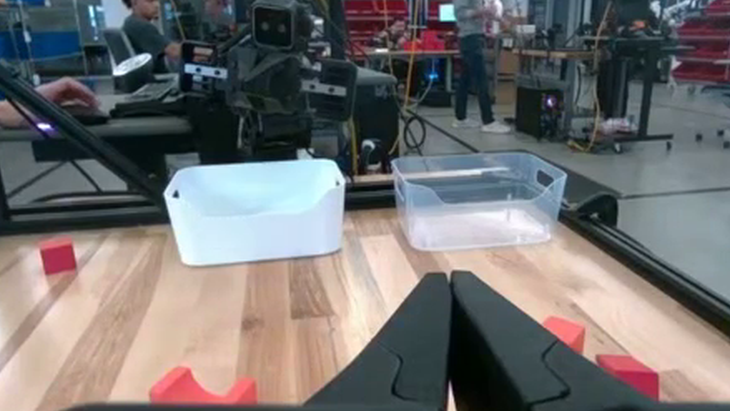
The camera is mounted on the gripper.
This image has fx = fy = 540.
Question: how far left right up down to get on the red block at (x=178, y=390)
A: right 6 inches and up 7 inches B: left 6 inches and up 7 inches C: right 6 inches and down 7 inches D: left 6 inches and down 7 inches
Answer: D

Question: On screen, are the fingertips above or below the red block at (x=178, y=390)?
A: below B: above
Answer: B

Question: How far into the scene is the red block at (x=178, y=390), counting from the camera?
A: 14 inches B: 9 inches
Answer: A

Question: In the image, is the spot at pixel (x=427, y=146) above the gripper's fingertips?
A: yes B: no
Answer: A

